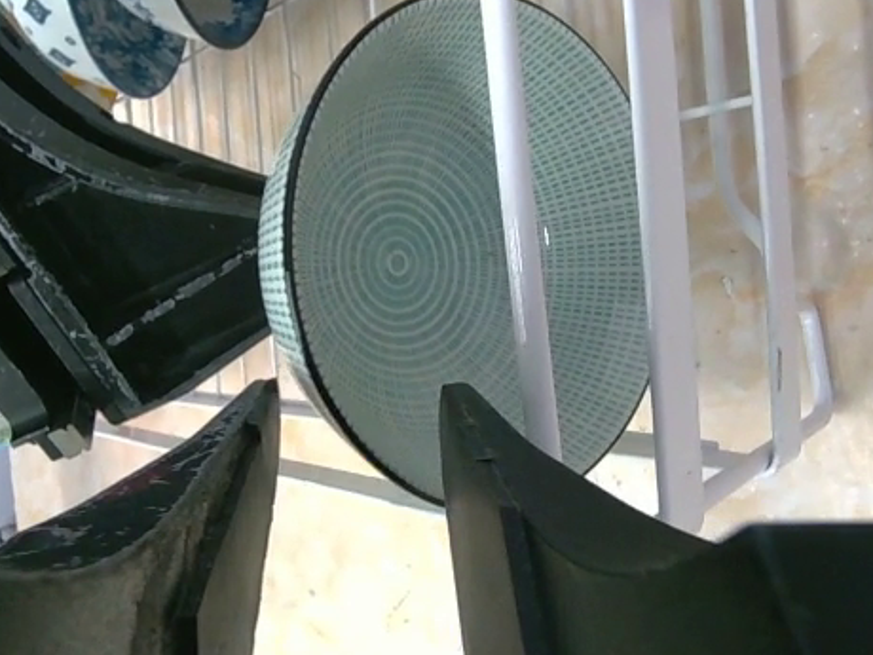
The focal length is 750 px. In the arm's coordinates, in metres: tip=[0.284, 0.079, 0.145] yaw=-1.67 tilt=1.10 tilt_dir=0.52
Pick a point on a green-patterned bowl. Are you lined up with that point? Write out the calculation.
Green-patterned bowl: pixel (384, 270)
Going straight down, the gripper lands at: (362, 386)
Offset right in the picture ≈ -0.006 m (measured parallel to the ground, though from here the point appears right of the landing spot)
Offset up in the picture ≈ 0.022 m
Picture right, in the arm's axes = (cos(yaw), sin(yaw)) = (cos(-1.67), sin(-1.67)) = (-0.099, -0.995)
Picture up, in the arm's axes = (-sin(yaw), cos(yaw)) = (0.995, -0.099)
Move = offset right × picture right + offset up × picture up = -0.006 × (-0.099, -0.995) + 0.022 × (0.995, -0.099) = (0.022, 0.004) m
Target = tip + move = (0.284, 0.079) + (0.022, 0.004) = (0.306, 0.083) m
Distance to move = √(0.022² + 0.004²) = 0.022 m
Lined up (within 0.02 m)? 0.022 ≥ 0.02, so no
